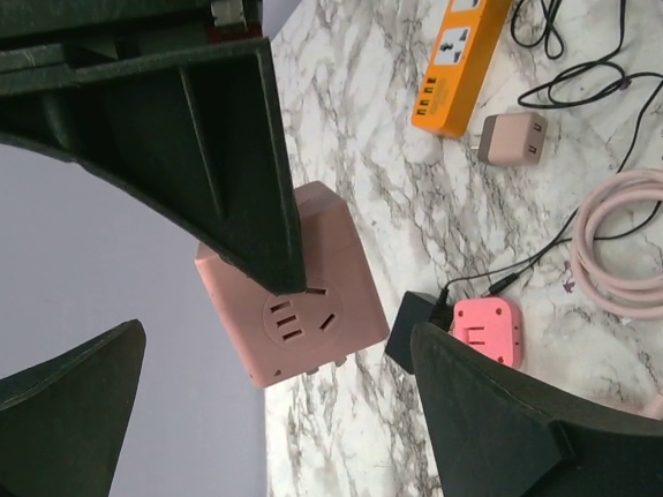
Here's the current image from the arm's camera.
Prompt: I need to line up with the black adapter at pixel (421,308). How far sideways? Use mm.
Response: 125 millimetres right.

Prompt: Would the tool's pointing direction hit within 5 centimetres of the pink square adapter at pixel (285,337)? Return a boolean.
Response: True

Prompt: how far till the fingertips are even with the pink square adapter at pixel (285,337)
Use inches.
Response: Approximately 0.5 inches.

